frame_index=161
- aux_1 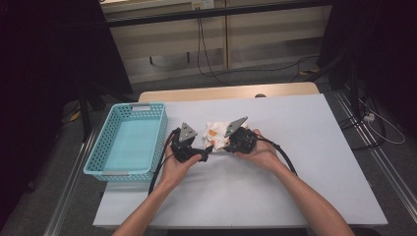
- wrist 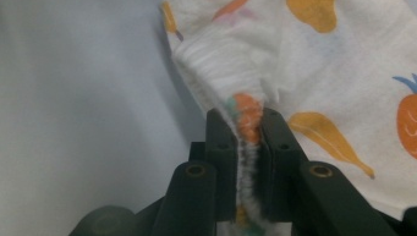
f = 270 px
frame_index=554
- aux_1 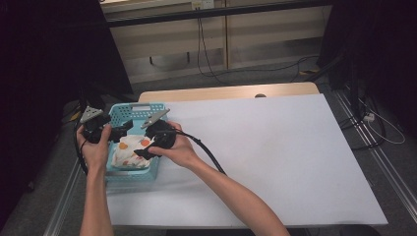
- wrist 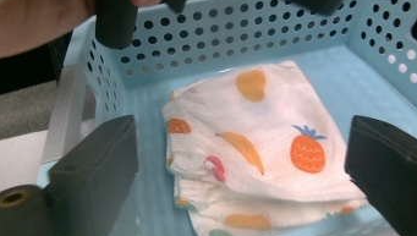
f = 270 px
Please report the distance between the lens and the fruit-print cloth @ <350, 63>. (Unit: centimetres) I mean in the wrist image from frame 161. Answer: It's 10.4 cm away.
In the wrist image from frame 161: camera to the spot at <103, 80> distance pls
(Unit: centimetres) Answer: The camera is 12.5 cm from the spot at <103, 80>.
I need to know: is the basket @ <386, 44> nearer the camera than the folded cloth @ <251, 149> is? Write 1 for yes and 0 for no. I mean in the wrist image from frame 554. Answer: 0
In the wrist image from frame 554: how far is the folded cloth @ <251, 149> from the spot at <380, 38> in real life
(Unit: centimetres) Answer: ~18.3 cm
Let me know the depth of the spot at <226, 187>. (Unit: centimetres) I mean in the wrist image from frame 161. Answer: Looks like 7.4 cm.
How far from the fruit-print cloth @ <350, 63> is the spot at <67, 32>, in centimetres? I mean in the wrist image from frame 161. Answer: Best guess: 13.2 cm.
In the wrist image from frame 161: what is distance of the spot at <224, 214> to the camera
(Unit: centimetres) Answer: The spot at <224, 214> sits about 7.5 cm away.
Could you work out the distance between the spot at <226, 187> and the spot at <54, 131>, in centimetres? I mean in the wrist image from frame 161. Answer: Around 8.3 cm, point to point.
